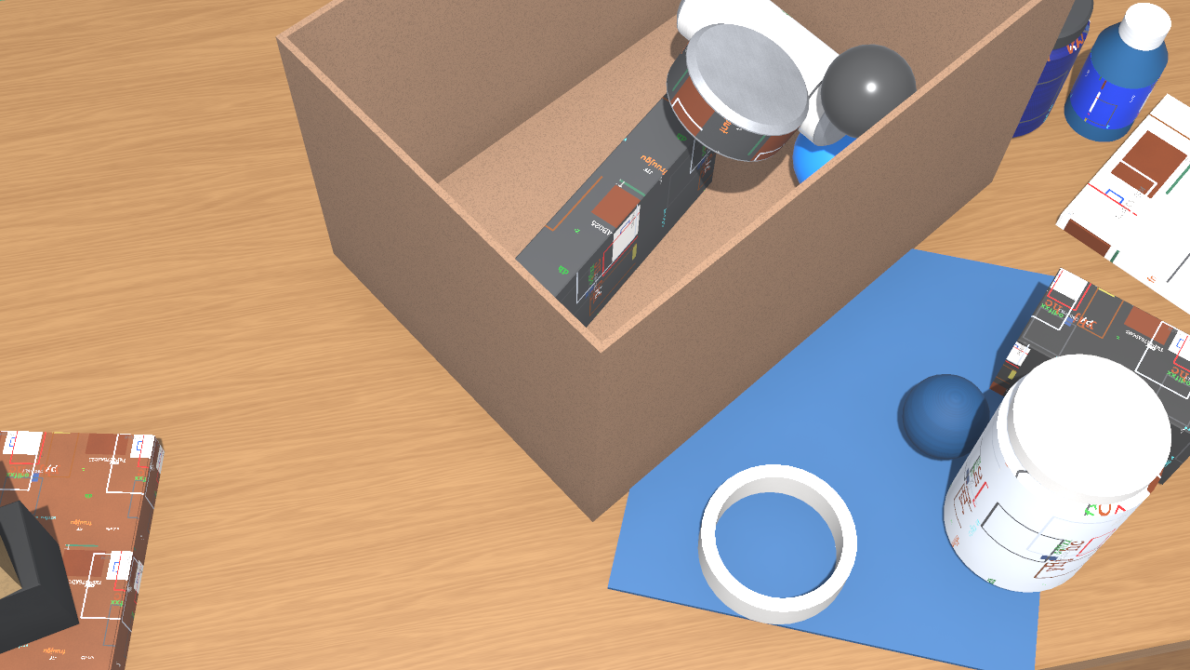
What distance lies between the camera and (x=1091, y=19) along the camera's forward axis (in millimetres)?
1072

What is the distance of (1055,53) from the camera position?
936 millimetres

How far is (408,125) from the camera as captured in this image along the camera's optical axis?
0.91 metres

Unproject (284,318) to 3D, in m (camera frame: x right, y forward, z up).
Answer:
(-0.205, 0.934, 0.011)

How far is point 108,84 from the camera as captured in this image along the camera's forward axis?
1025 mm

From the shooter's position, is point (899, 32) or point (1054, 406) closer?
point (1054, 406)

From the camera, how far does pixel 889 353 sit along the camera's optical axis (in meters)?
0.93

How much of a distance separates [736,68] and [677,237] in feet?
0.49

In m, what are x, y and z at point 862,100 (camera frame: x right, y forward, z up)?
(0.156, 0.831, 0.137)

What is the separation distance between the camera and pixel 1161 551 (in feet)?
2.85

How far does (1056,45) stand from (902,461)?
0.960 feet

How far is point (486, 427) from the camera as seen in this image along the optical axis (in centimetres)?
89.9

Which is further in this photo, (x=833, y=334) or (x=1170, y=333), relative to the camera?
(x=833, y=334)

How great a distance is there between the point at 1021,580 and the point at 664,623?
0.688 ft

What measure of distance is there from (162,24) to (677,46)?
0.38m

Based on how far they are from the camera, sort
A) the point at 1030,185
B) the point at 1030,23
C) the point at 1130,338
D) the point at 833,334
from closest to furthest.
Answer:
the point at 1030,23, the point at 1130,338, the point at 833,334, the point at 1030,185

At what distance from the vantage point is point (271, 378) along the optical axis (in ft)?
3.00
